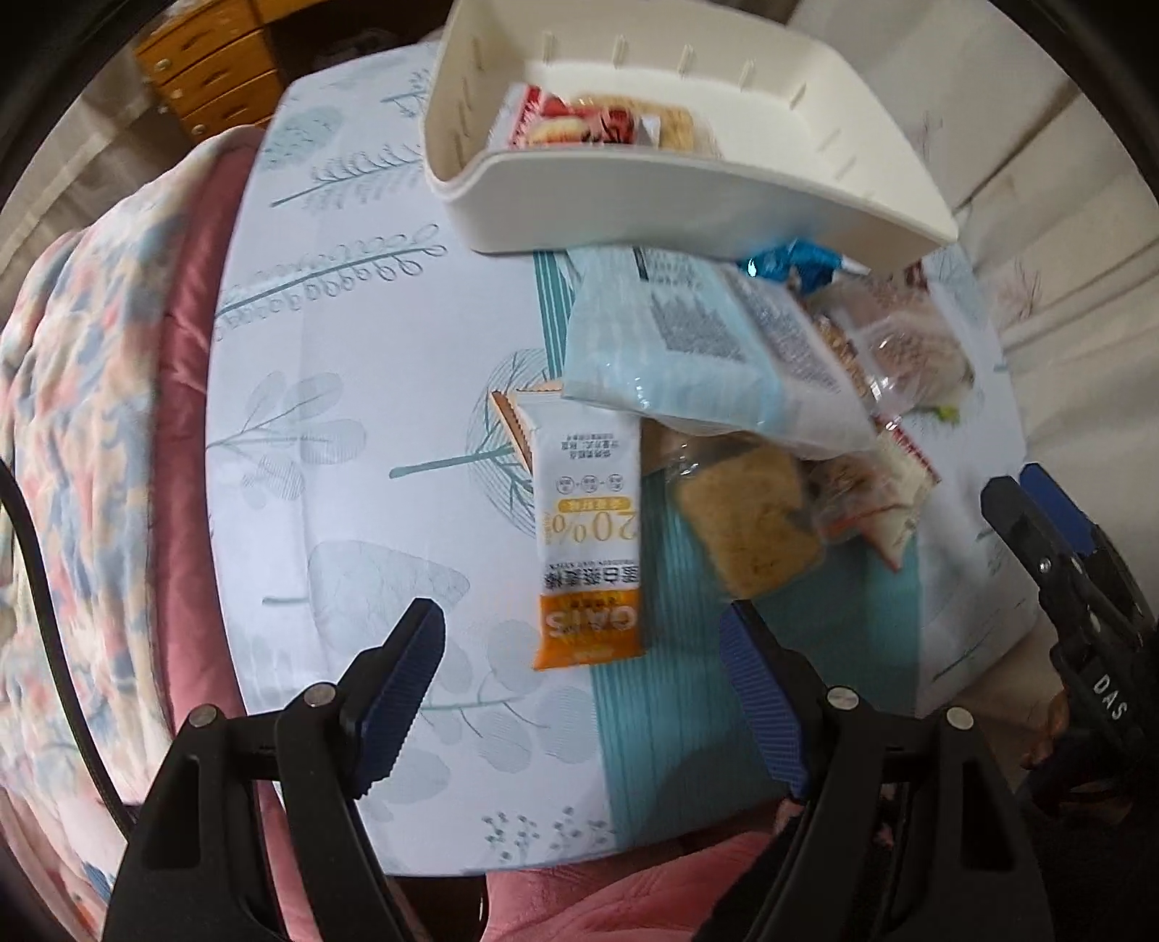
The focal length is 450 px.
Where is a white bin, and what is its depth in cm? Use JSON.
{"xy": [696, 196], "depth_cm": 17.1}
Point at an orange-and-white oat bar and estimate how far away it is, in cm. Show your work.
Pixel: (589, 537)
Edges: (536, 529), (640, 518)
Apparent size = √((640 − 536)² + (529 − 518)²) = 105 px
Actual size ≈ 4.2 cm
Depth = focal length × actual size ÷ apparent size = 450 × 4.2 ÷ 105 = 18.0 cm
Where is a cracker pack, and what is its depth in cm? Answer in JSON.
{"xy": [747, 522], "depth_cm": 19.4}
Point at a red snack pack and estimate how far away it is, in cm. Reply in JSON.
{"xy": [580, 127], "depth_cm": 16.7}
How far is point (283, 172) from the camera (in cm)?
21.4
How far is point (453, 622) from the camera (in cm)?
20.4
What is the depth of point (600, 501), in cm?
17.8
